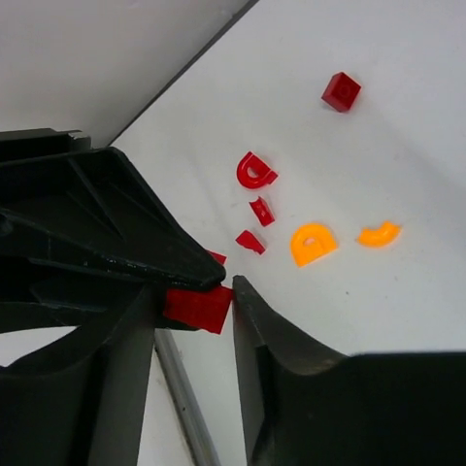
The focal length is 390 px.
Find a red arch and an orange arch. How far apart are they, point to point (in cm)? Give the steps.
Red arch: at (256, 172), depth ≈ 48.7 cm
Orange arch: at (313, 243), depth ≈ 42.5 cm
Offset across the image ≈ 10.4 cm
Depth offset = 48.7 − 42.5 = 6.2 cm
Distance = √(offset across the image² + depth offset²) = √(10.4² + 6.2²) = 12.1 cm
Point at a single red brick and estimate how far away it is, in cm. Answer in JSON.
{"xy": [198, 309], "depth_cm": 14.4}
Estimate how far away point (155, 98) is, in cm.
74.8
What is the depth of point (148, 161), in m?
0.631
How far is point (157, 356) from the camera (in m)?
0.503
